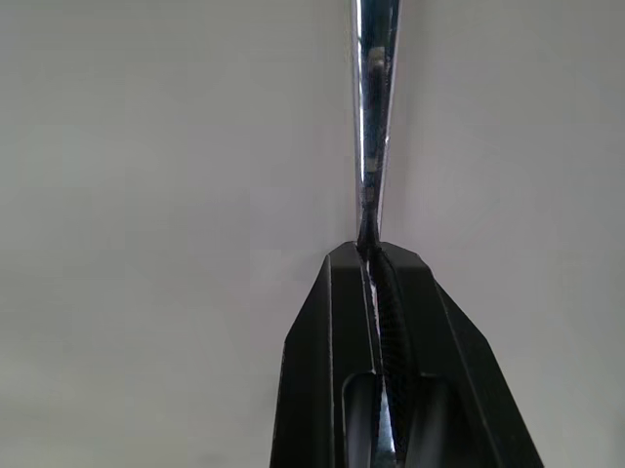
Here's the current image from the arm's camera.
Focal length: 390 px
Need the closer of the surface at (287, 194) and the thin handle near (372, 117) to the camera.
(A) the thin handle near (372, 117)
(B) the surface at (287, 194)
A
Depth-wise, which is further back, the surface at (374, 34) or the surface at (419, 128)?
(A) the surface at (419, 128)
(B) the surface at (374, 34)
A
The surface at (291, 373) or the surface at (269, 81): which one is farther away from the camera?
(A) the surface at (269, 81)
(B) the surface at (291, 373)
A
please estimate depth for the surface at (442, 72)
(A) 88mm
(B) 52mm
(C) 31mm
A
Checking: how far is the surface at (276, 102) from my camera right now?
(A) 50mm
(B) 90mm
B
